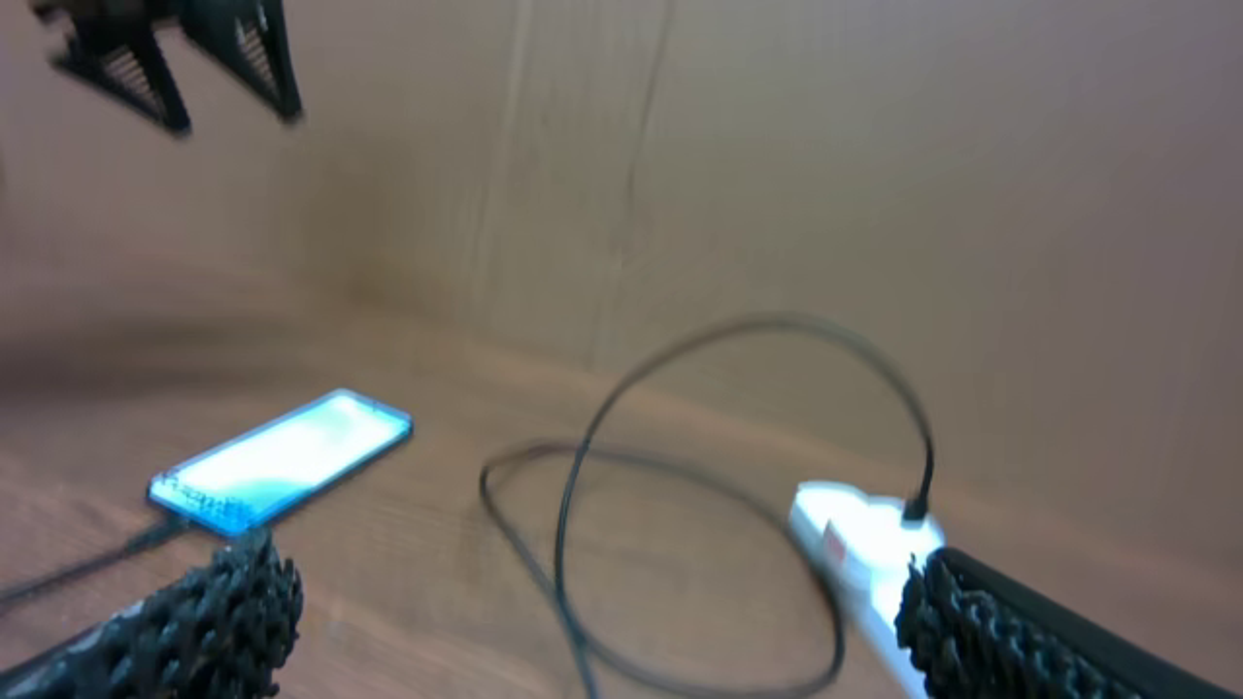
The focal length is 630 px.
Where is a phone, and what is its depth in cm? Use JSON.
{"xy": [253, 478], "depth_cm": 38.9}
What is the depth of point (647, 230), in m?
0.62
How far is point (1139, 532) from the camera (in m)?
0.58
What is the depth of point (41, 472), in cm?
36.6
